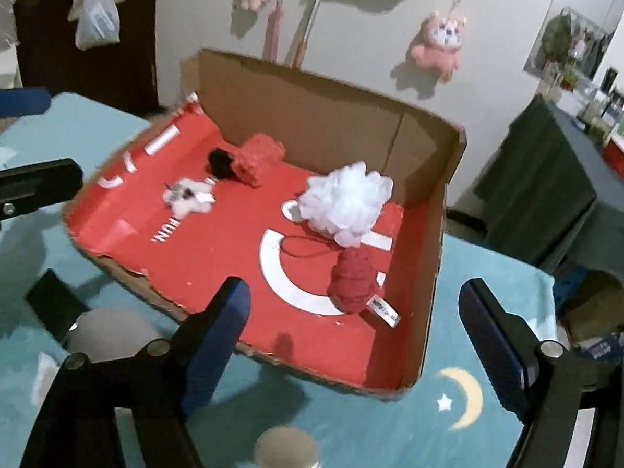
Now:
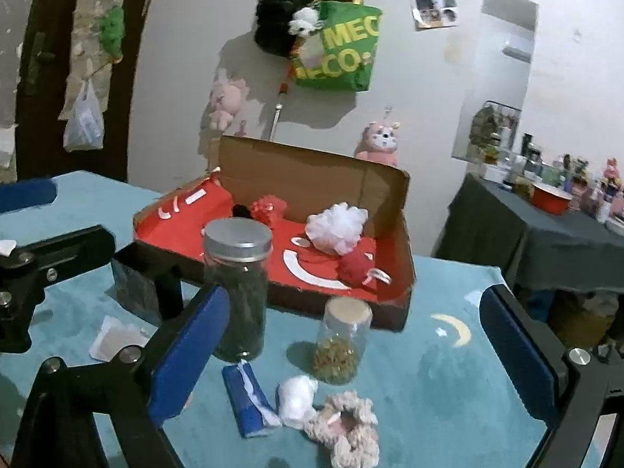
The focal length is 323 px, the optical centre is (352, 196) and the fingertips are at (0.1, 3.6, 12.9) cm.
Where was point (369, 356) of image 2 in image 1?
[335, 441]
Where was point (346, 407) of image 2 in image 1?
out of view
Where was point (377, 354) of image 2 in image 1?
[347, 440]
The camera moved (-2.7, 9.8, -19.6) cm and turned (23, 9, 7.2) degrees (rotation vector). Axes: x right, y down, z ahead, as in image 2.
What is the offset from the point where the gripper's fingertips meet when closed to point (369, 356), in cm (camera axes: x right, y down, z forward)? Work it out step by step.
In image 1: (335, 441)
Lens distortion: too large to triangulate
Estimated depth ≈ 30.7 cm
Right of the camera ≈ 1.8 cm
Down from the camera ≈ 16.6 cm
From the fingertips = (right, down, depth) - fingertips = (1.8, 16.6, 30.7) - (0.1, 3.6, 12.9) = (1.7, 13.0, 17.8) cm
Between the fingers? no
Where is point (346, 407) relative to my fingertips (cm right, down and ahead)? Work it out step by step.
In image 1: out of view, so can't triangulate
Estimated depth ≈ 21.6 cm
Right of the camera ≈ -0.5 cm
Down from the camera ≈ 16.7 cm
From the fingertips = (right, down, depth) - fingertips = (-0.5, 16.7, 21.6) - (0.1, 3.6, 12.9) = (-0.6, 13.1, 8.7) cm
Between the fingers? no
